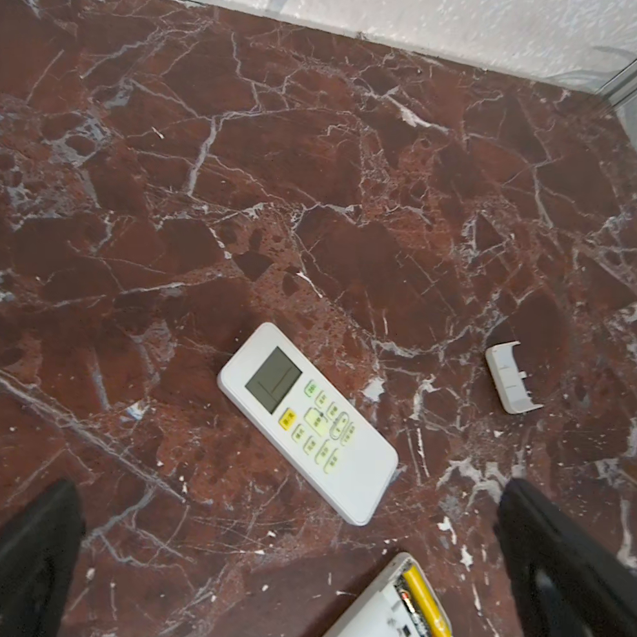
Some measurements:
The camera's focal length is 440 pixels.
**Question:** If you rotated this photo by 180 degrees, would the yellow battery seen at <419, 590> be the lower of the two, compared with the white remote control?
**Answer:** no

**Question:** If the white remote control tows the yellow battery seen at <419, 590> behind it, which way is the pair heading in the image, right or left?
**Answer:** left

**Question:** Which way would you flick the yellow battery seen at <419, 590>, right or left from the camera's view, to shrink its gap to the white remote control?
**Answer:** left

